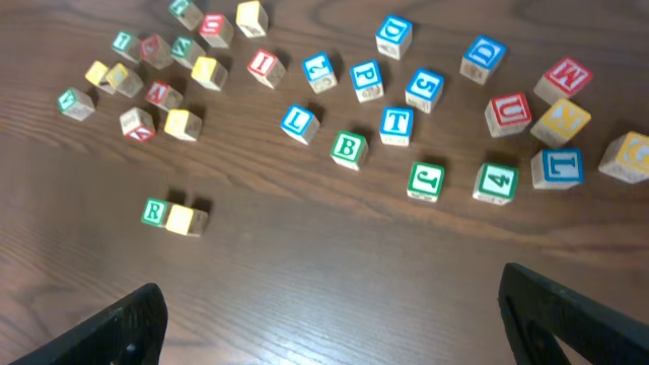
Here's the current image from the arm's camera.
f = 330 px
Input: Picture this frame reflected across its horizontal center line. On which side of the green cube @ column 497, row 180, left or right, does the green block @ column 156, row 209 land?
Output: left
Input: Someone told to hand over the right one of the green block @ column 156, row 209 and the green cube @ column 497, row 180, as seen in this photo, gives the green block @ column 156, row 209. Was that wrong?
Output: yes
